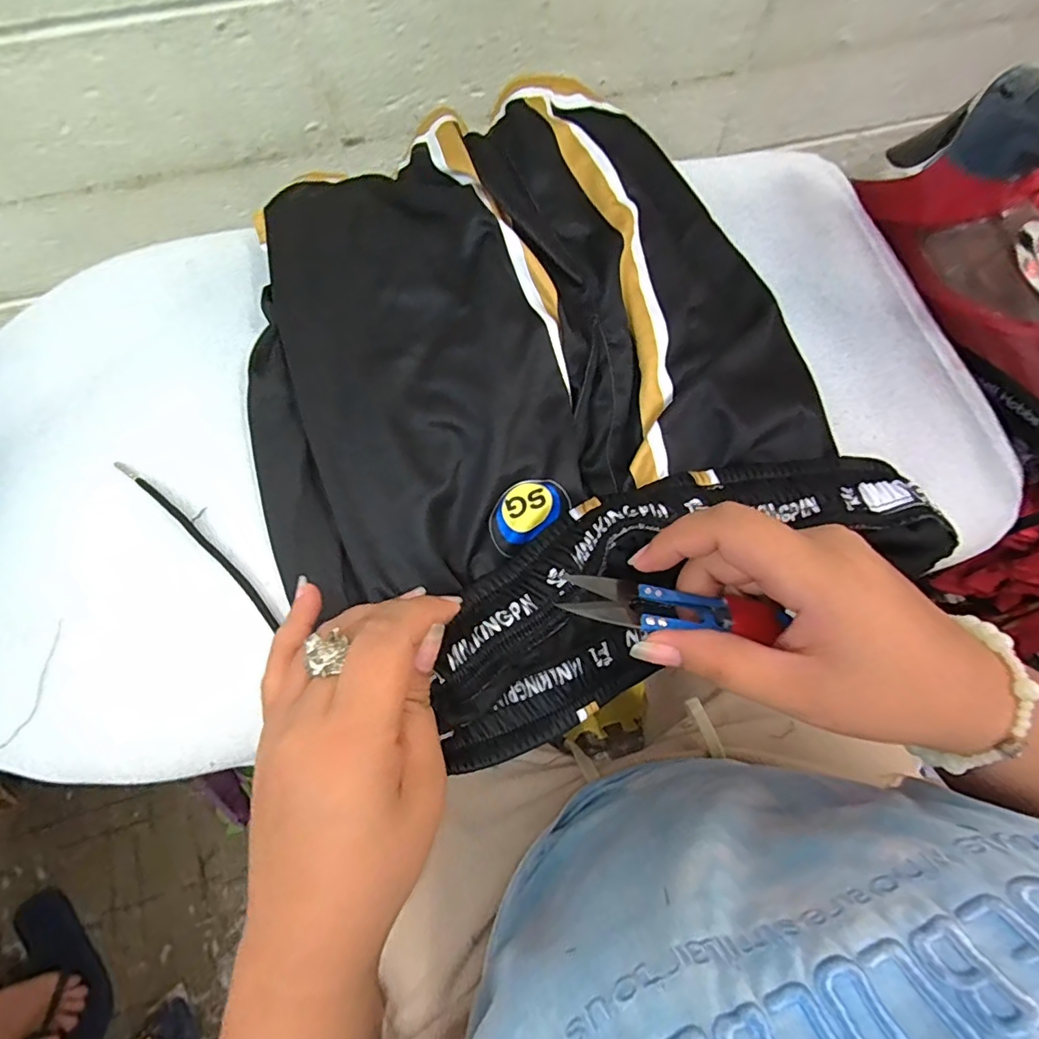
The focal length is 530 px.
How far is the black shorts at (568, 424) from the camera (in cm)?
30.6
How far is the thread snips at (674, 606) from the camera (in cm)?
23.0
